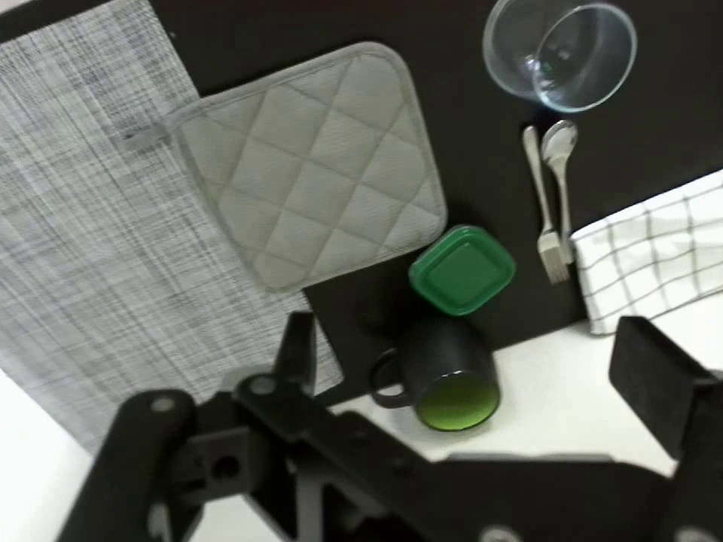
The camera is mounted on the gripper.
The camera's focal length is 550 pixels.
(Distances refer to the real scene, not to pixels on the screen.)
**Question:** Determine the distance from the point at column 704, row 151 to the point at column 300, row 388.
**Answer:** About 561 millimeters

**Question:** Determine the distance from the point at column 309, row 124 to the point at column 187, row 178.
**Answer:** About 120 millimeters

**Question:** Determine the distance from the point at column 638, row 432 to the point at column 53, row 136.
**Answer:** About 596 millimeters

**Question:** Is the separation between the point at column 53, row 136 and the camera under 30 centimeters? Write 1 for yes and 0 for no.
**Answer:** 0

